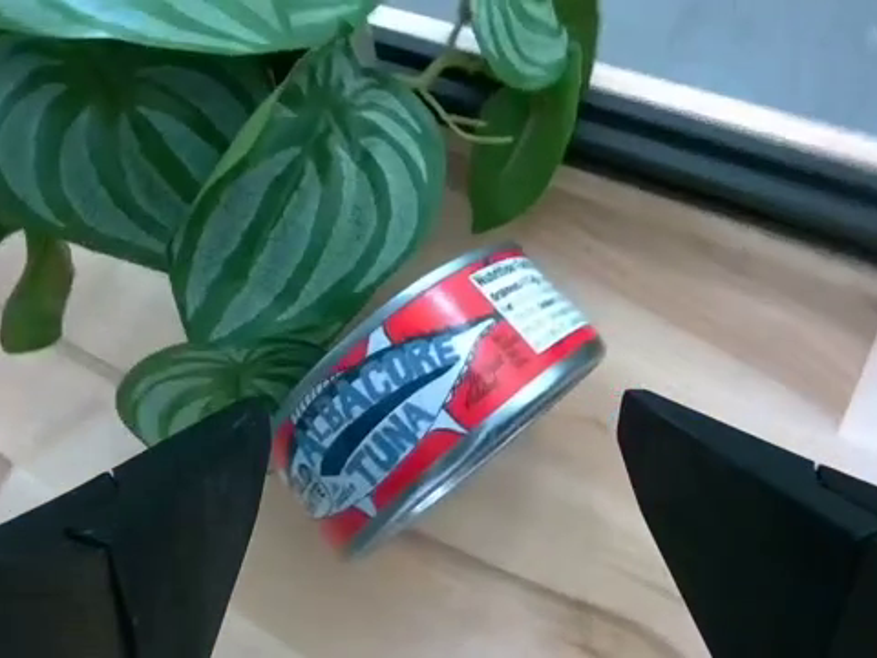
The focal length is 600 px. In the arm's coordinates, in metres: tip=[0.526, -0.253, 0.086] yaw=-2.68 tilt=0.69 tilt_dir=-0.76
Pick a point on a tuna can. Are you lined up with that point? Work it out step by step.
Tuna can: at (443, 397)
Spot straight below the gripper: (464, 432)
Offset right in the image ≈ -0.004 m
Offset up in the image ≈ 0.006 m
Image right, in the arm's axes = (cos(yaw), sin(yaw)) = (cos(-2.68), sin(-2.68)) = (-0.895, -0.445)
Image up, in the arm's axes = (-sin(yaw), cos(yaw)) = (0.445, -0.895)
Move = offset right × image right + offset up × image up = -0.004 × (-0.895, -0.445) + 0.006 × (0.445, -0.895) = (0.006, -0.004) m
Goal = tip + move = (0.526, -0.253) + (0.006, -0.004) = (0.532, -0.257) m
Distance to move = √(0.006² + (-0.004)²) = 0.007 m
Lined up (within 0.02 m)? 0.007 < 0.02, so yes
